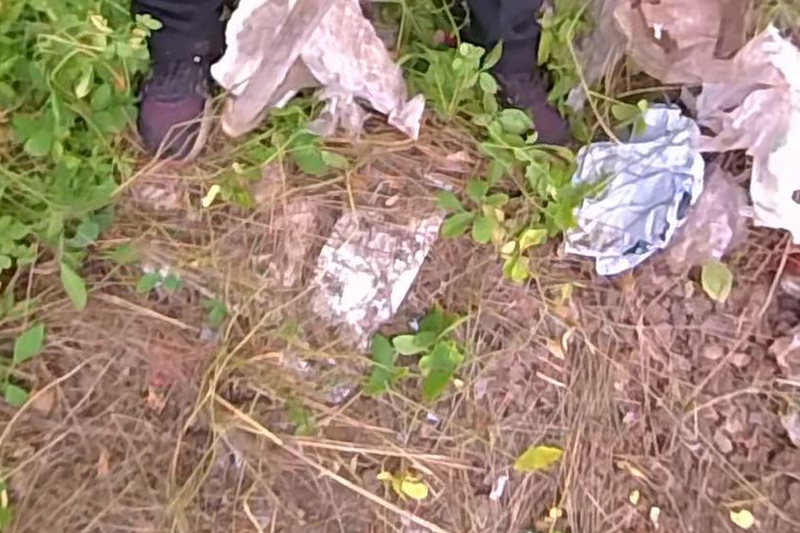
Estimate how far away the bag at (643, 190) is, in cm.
86.5
